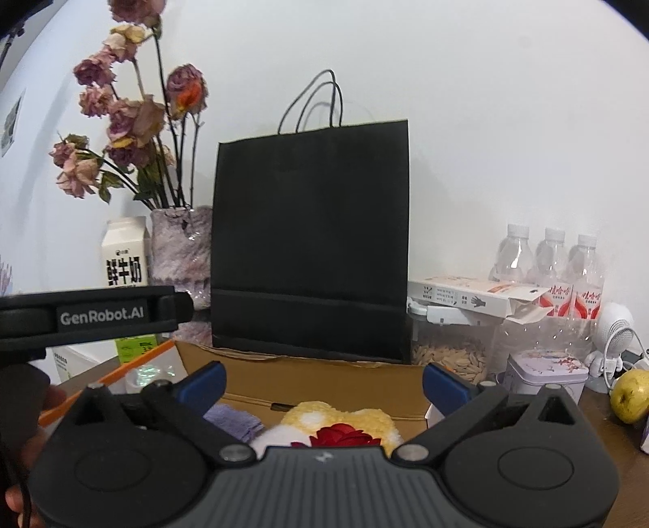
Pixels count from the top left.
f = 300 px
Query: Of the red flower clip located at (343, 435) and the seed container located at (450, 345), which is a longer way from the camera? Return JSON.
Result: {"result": "seed container"}
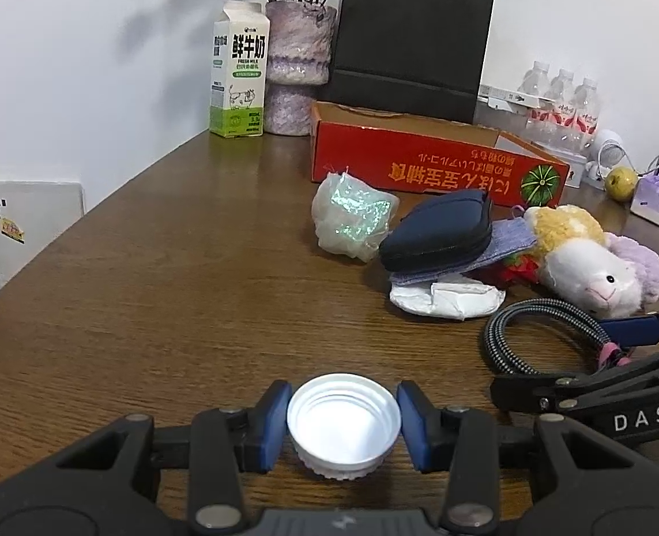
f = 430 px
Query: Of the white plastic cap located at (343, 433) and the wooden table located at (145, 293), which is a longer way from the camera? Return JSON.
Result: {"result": "wooden table"}
